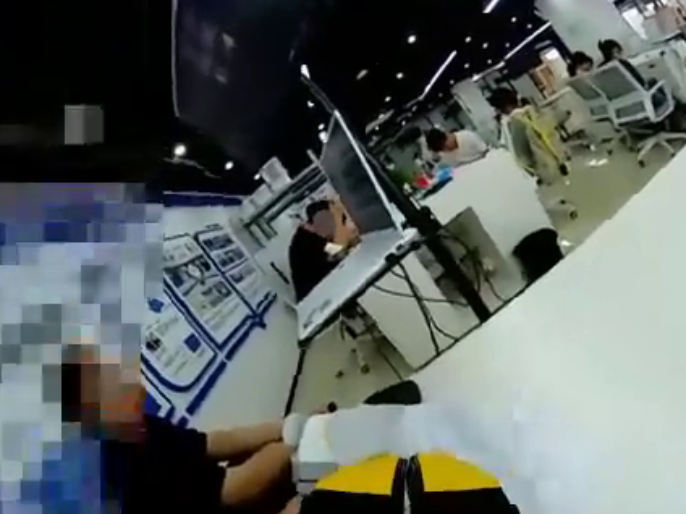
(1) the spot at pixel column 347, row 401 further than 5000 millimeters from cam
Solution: No
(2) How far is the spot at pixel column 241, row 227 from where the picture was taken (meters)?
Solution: 4.751
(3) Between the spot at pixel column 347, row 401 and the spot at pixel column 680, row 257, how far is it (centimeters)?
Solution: 215.3
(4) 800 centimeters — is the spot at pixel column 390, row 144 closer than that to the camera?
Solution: Yes
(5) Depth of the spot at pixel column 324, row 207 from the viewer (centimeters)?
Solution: 239.3
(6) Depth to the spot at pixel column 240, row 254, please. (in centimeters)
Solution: 414.5
